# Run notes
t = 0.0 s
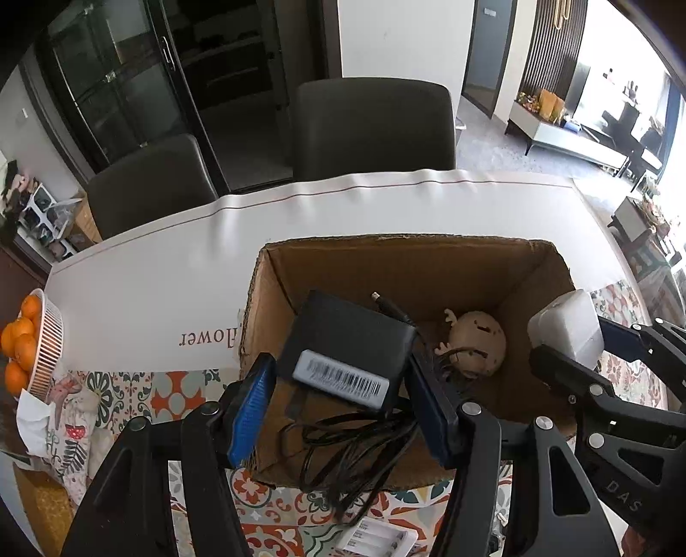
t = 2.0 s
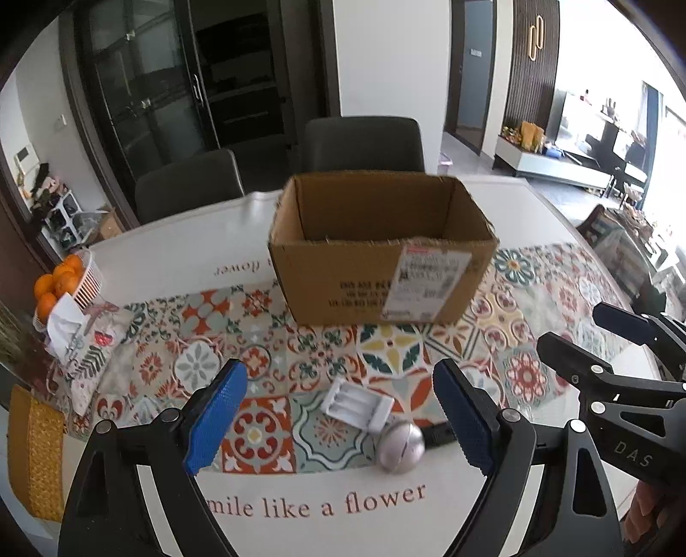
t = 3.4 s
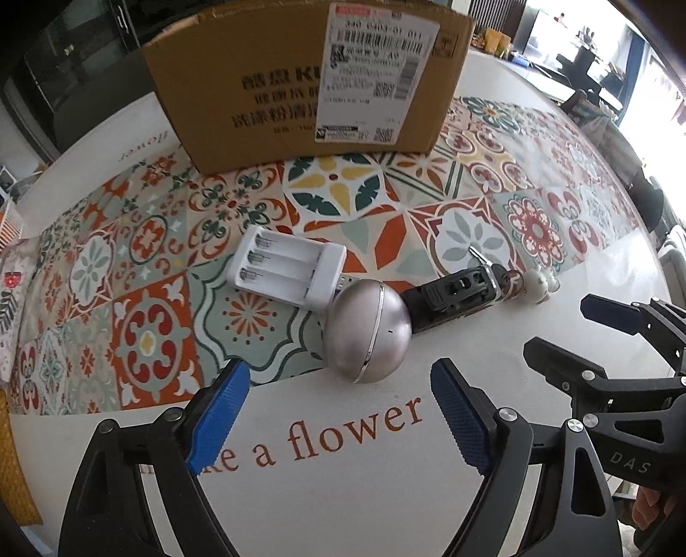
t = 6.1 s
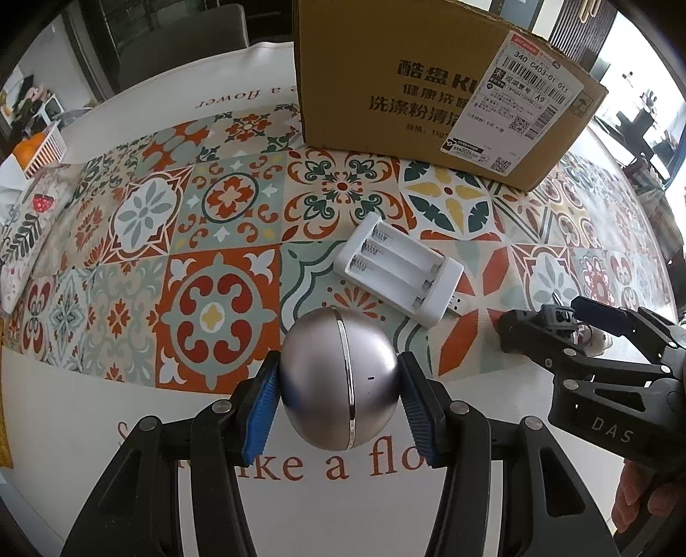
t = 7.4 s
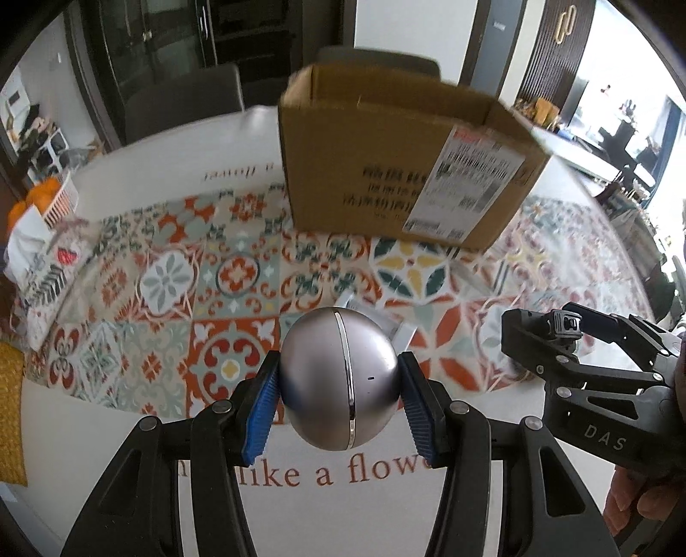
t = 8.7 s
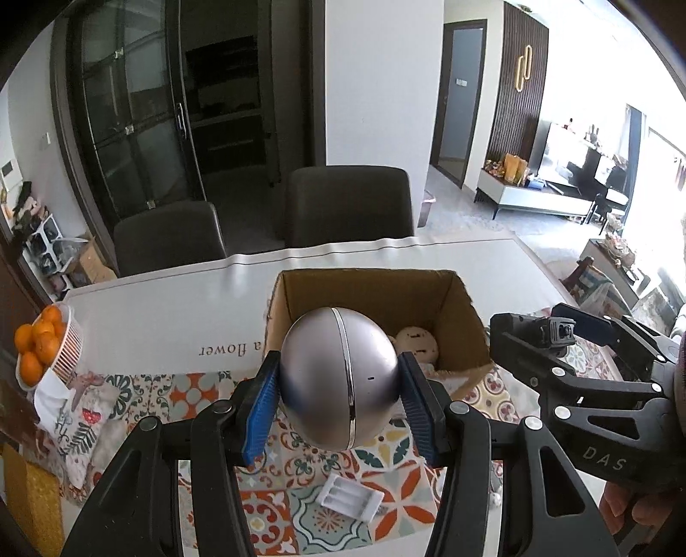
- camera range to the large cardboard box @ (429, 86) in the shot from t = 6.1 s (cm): 13
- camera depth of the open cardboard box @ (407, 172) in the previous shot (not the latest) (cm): 20
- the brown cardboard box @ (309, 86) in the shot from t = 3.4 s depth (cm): 15
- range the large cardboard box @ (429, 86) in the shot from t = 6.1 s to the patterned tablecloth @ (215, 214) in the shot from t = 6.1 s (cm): 19
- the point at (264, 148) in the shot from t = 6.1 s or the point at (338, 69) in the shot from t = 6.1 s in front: point at (338, 69) in the shot from t = 6.1 s
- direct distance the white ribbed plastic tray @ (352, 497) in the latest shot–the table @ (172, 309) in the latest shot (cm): 49
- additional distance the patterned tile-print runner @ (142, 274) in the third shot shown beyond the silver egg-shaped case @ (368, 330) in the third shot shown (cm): 4
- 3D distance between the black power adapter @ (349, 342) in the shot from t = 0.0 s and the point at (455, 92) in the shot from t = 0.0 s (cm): 146
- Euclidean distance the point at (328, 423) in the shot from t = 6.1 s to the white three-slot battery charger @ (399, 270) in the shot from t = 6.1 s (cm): 11
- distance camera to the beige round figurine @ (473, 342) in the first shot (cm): 23
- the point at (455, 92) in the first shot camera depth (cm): 96
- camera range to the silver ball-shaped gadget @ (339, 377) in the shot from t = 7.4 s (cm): 10
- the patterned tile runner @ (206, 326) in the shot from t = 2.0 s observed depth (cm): 38
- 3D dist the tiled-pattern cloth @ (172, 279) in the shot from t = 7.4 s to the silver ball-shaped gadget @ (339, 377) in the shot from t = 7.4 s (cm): 26
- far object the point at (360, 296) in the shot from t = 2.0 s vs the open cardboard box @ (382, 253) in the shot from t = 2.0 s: point at (360, 296) in the shot from t = 2.0 s
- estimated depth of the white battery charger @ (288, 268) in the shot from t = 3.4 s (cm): 18
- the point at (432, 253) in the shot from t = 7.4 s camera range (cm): 29
